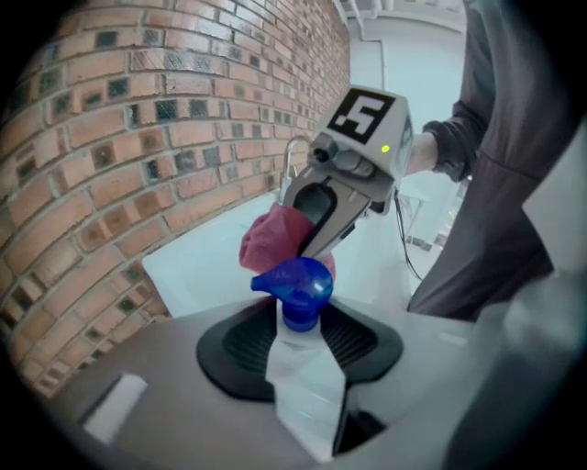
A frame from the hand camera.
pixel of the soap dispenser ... (298, 353)
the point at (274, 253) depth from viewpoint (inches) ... 5.0
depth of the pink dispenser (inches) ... not visible
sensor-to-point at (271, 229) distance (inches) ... 4.7
